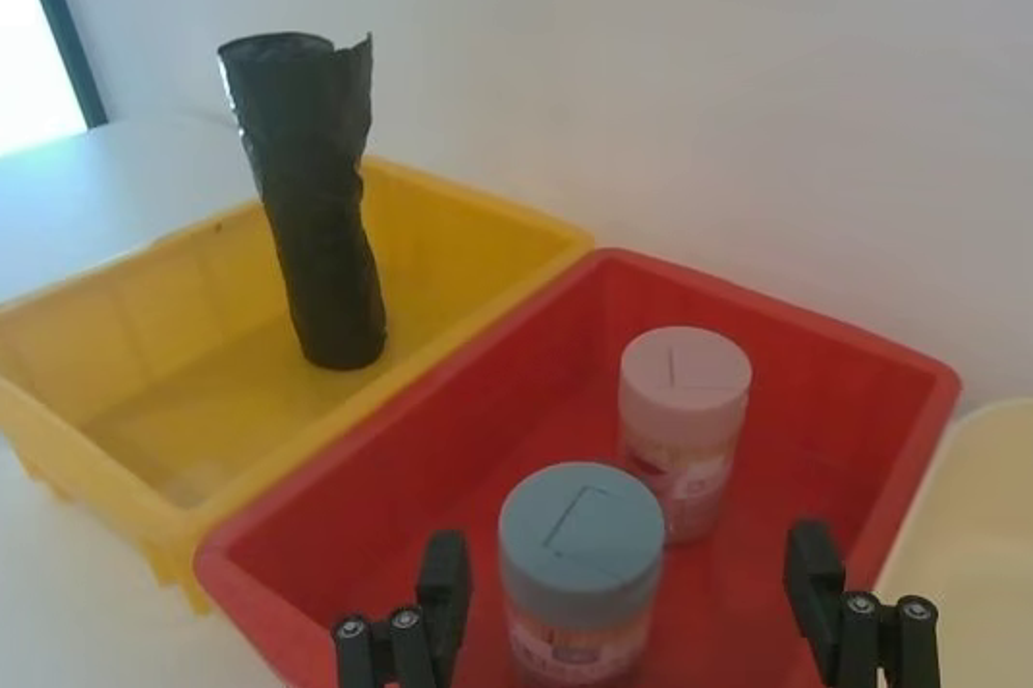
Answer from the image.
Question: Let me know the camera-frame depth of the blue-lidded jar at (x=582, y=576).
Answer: approx. 8.3in

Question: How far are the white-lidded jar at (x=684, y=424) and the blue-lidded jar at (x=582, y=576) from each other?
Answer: approx. 3.2in

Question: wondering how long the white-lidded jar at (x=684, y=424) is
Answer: approx. 3.4in

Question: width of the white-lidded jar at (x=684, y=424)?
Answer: approx. 1.7in

